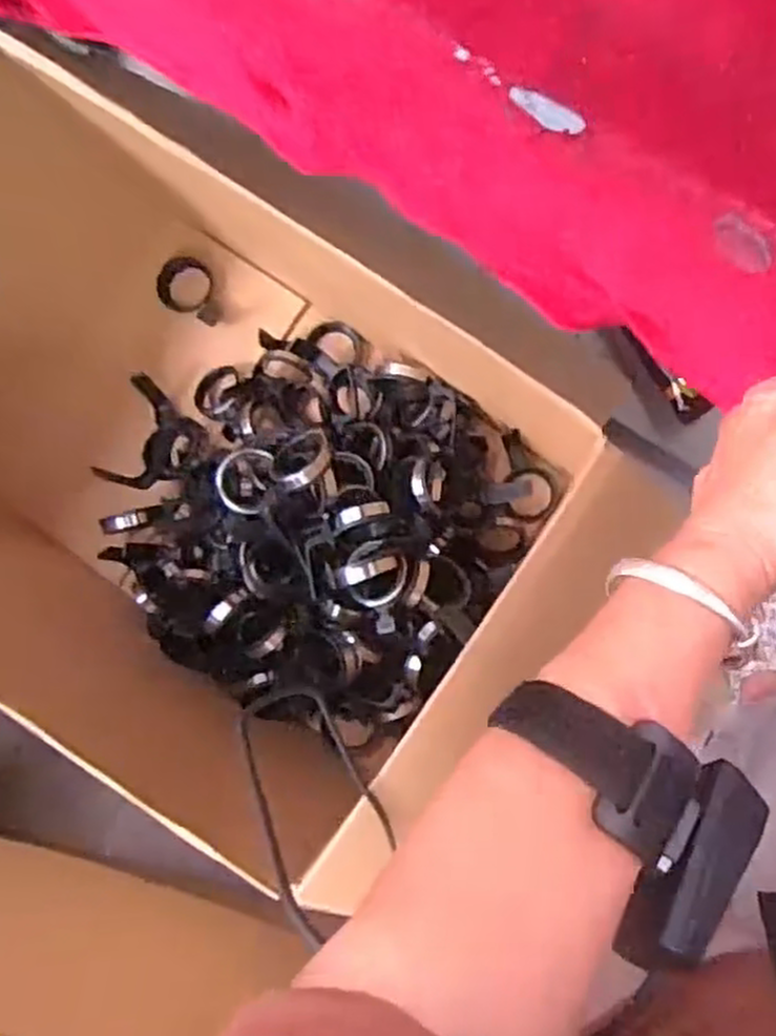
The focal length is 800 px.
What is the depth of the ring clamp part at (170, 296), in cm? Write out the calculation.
Edge pixels: (194, 256), (195, 318)
Actual span ≈ 8.0 cm
Apparent span = sqrt((195 - 194)^2 + (318 - 256)^2) = 62 px
Distance from the camera = focal length * actual span / apparent span = 800 * 8.0 / 62 = 103.2 cm
